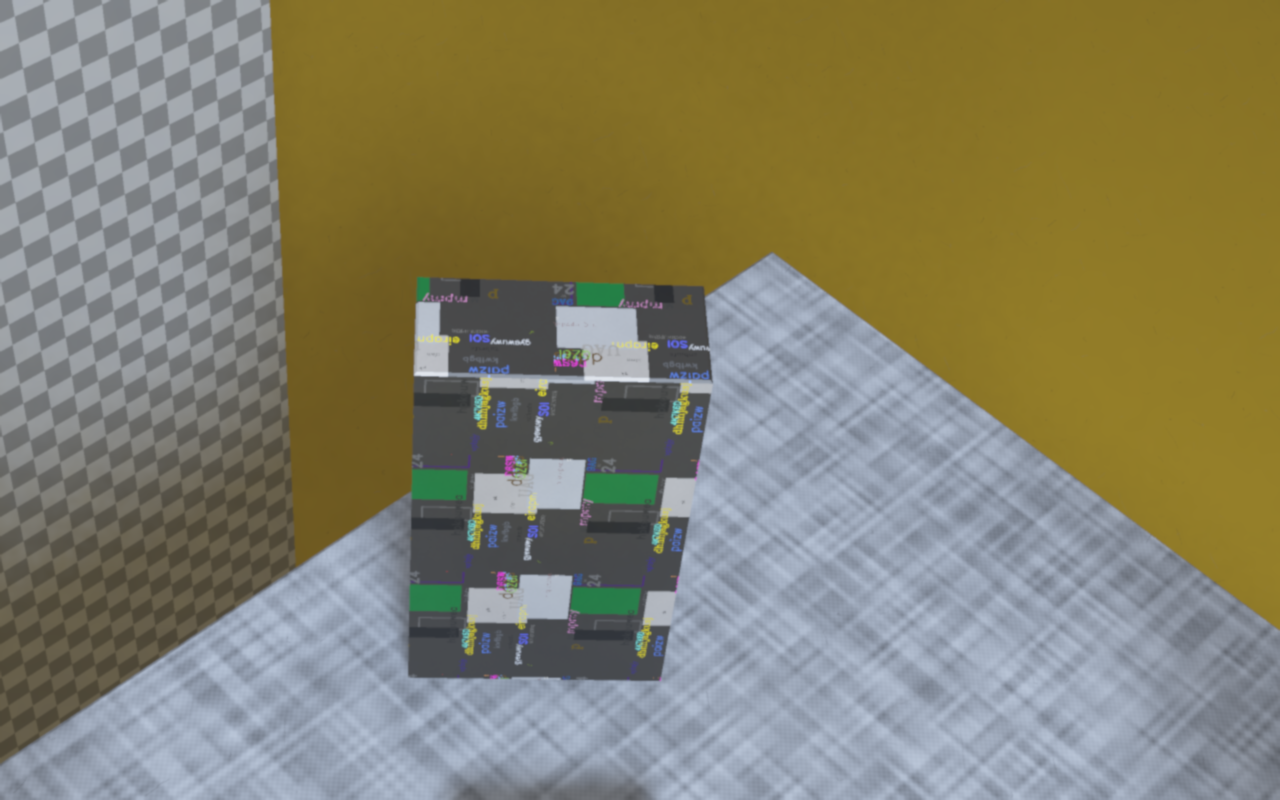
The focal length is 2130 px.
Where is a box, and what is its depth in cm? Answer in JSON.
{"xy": [552, 475], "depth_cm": 66.2}
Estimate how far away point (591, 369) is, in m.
0.63
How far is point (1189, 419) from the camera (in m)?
1.96
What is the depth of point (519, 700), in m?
0.74
